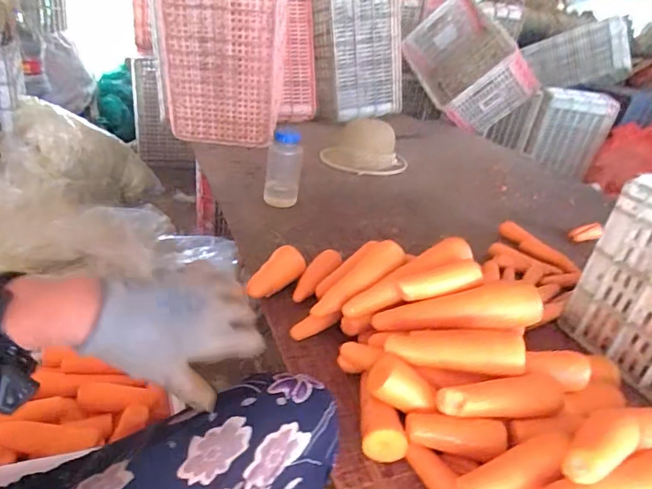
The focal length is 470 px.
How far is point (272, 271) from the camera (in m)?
0.793
